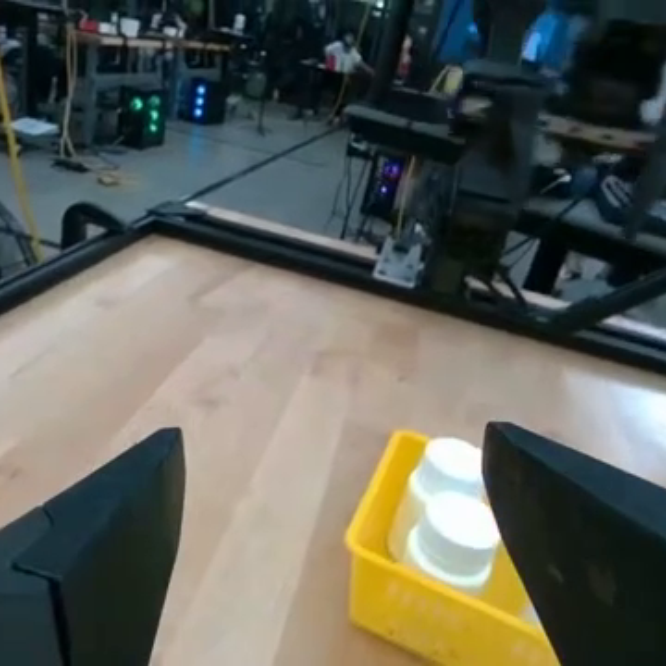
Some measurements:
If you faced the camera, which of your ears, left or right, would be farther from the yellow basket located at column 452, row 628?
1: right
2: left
1
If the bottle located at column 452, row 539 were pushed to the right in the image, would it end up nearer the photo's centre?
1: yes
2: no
2
